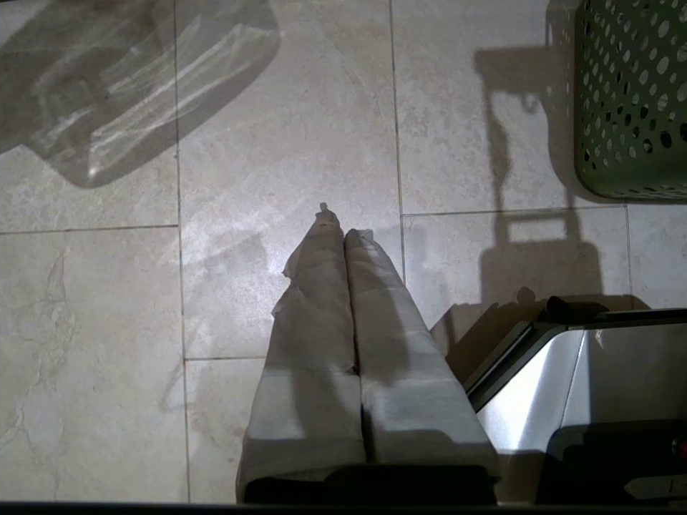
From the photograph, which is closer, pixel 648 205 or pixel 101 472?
pixel 101 472

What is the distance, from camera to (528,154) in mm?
738

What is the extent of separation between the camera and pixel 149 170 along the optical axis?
699 millimetres

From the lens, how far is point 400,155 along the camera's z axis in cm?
72.5

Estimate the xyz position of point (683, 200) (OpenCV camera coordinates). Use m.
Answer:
(0.509, -0.085, 0.750)

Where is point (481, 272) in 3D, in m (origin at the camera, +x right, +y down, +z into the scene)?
(0.205, 0.023, 0.725)

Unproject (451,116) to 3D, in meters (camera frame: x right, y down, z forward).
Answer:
(0.162, -0.215, 0.733)

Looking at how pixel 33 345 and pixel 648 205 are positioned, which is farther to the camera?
pixel 648 205

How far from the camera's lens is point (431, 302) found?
2.356 ft

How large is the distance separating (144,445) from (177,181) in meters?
0.408

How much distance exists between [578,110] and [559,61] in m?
0.085

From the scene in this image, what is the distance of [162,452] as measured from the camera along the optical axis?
26.83 inches

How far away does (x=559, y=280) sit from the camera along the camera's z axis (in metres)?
0.732

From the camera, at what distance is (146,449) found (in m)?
0.680

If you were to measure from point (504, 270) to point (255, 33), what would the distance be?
20.84 inches

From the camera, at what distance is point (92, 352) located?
0.681m

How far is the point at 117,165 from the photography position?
2.284ft

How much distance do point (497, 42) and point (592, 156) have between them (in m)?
0.227

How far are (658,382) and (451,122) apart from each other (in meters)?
0.440

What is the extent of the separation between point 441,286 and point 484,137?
237 millimetres
